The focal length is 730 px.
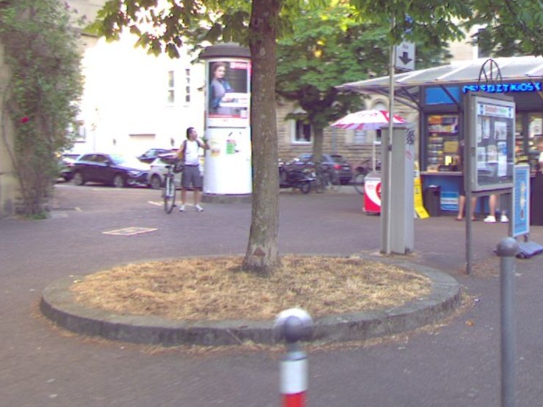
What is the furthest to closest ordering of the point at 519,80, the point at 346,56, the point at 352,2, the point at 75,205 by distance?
the point at 346,56 → the point at 75,205 → the point at 519,80 → the point at 352,2

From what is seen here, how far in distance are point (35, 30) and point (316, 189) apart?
11591mm

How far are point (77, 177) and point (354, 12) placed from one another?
23490mm

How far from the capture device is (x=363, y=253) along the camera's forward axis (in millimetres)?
9810

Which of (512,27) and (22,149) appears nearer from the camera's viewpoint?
(512,27)

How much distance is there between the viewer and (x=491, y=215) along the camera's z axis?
1372 centimetres

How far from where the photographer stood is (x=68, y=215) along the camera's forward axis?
1456 centimetres

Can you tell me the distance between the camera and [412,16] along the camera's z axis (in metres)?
9.62

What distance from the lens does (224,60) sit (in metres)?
19.2

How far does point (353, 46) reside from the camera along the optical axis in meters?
23.1

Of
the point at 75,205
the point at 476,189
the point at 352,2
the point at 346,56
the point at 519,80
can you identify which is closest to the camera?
the point at 476,189

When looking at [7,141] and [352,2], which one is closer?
[352,2]

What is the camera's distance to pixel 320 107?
23653 millimetres

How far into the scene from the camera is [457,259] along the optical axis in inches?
357

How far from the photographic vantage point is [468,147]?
27.1ft

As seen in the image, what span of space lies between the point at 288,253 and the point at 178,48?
268 centimetres

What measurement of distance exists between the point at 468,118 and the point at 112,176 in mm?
23475

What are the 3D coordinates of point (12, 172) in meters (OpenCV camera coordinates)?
(-4.87, -0.60, 14.22)

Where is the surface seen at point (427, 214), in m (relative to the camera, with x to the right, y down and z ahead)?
(3.16, 0.21, 14.65)

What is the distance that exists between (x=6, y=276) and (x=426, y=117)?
942 centimetres

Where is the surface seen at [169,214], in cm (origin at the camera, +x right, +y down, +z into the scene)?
(-198, 21, 1469)

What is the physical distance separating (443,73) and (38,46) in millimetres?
7851

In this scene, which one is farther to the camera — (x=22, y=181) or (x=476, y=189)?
(x=22, y=181)
